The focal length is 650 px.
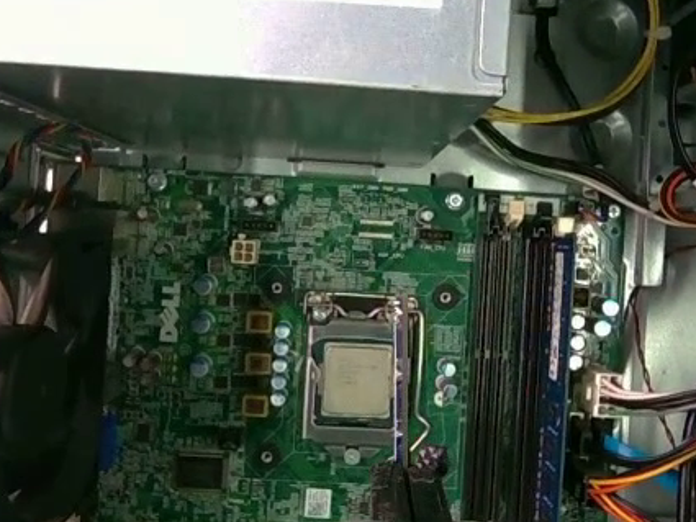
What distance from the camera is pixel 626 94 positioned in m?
0.25

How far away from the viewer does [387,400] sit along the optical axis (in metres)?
0.29

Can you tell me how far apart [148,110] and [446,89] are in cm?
9.6

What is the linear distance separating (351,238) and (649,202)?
0.438ft

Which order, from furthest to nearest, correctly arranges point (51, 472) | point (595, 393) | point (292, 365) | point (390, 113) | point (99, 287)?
point (292, 365) > point (595, 393) > point (99, 287) > point (51, 472) > point (390, 113)

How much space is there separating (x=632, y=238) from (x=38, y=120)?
253 mm

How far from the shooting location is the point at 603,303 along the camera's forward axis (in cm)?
28.3

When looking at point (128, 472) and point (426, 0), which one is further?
point (128, 472)

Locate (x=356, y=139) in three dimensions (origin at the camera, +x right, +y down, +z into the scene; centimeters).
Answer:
(0.3, -4.3, 23.1)

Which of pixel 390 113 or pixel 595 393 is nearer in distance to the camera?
pixel 390 113

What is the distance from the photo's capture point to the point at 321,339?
28.5cm

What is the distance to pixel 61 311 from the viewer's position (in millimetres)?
217

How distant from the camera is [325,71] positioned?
0.479 ft

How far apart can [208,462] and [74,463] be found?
7.6cm

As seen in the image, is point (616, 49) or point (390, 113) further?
point (616, 49)

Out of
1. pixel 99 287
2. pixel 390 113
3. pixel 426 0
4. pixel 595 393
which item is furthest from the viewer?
pixel 595 393

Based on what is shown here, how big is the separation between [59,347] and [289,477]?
0.13m

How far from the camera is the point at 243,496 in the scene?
29.2 centimetres

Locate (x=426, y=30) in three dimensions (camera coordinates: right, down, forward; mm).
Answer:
(18, -53, 146)

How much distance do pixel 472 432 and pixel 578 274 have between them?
8.5 cm

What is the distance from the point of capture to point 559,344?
0.876ft

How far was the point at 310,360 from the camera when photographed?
0.28 metres

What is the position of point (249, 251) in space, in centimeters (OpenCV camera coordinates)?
(-4.2, -0.4, 28.1)
